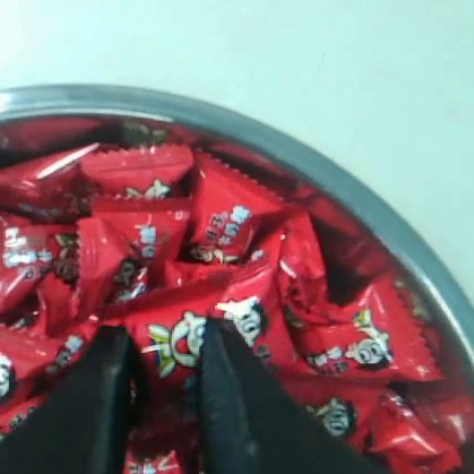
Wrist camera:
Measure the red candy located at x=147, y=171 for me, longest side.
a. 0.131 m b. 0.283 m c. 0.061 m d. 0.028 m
d.
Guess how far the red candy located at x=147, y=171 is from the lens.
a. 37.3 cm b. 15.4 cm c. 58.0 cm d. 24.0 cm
b.
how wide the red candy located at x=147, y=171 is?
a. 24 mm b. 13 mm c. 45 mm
b.
